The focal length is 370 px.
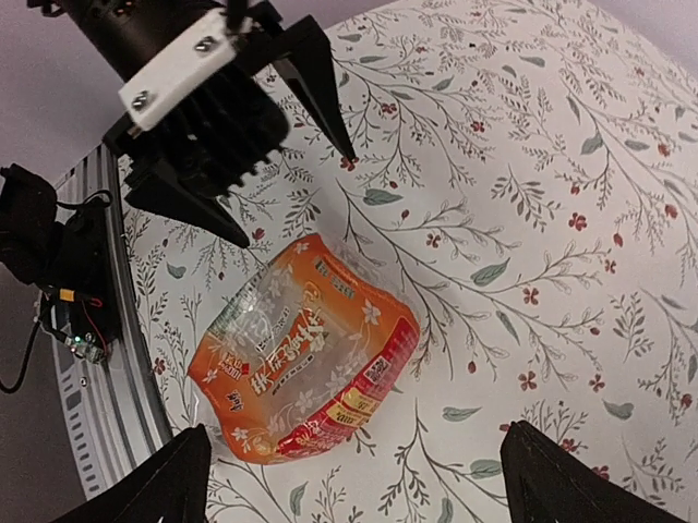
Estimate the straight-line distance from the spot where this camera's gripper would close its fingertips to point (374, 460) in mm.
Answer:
162

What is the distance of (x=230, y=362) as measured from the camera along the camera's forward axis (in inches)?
9.49

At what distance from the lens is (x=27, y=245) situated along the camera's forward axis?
0.778 feet

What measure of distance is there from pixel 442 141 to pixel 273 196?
163 mm

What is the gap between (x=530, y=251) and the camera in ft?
0.87

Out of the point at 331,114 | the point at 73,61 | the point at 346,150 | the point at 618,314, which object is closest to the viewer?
the point at 331,114

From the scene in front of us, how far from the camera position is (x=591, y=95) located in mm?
310

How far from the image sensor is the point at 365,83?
0.37 metres

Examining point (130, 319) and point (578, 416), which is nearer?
point (578, 416)

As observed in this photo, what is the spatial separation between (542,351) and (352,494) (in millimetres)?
167

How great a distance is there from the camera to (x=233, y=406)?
22.3 centimetres

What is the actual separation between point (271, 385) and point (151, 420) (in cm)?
14.6

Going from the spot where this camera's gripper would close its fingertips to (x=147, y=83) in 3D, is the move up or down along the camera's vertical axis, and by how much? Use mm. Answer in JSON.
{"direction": "up", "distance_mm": 108}

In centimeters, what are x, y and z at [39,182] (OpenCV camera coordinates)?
(-28.7, -7.1, 25.4)

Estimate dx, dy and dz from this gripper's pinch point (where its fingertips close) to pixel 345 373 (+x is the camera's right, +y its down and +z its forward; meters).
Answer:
(-0.004, 0.011, 0.108)

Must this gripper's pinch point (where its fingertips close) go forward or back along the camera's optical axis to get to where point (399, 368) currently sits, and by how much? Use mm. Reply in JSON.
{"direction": "forward", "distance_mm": 117}

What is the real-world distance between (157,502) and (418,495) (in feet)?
0.67

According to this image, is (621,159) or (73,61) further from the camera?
(73,61)

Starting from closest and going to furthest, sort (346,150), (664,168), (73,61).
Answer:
(346,150), (664,168), (73,61)

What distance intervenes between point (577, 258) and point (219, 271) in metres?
0.30

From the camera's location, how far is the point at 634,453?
0.19 metres

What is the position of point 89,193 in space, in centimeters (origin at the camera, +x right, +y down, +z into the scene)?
(-35.2, -9.0, 41.2)

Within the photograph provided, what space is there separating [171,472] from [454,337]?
0.706 feet

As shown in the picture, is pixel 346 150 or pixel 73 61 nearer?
pixel 346 150

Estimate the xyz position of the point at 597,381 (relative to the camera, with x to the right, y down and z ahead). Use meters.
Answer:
(0.176, 0.087, 0.215)

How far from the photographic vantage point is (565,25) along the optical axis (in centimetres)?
36.0

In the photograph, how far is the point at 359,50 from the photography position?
39.9 centimetres
